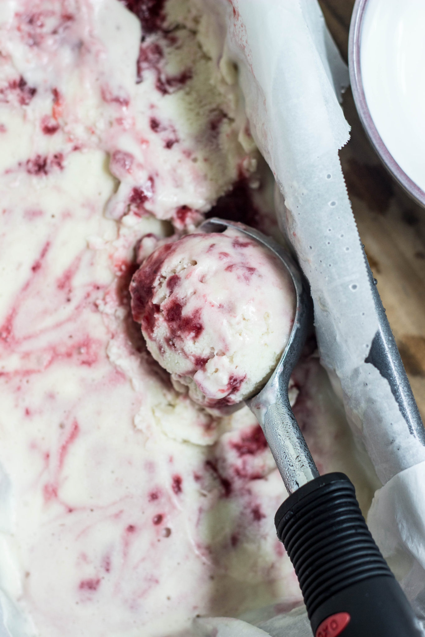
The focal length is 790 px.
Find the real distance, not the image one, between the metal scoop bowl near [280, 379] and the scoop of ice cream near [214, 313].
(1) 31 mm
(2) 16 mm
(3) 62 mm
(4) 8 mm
1

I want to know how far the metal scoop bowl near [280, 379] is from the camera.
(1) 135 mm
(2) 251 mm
2

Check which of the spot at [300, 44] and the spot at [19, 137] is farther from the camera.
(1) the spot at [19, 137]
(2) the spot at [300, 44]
1

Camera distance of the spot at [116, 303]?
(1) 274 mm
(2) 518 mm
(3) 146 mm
1

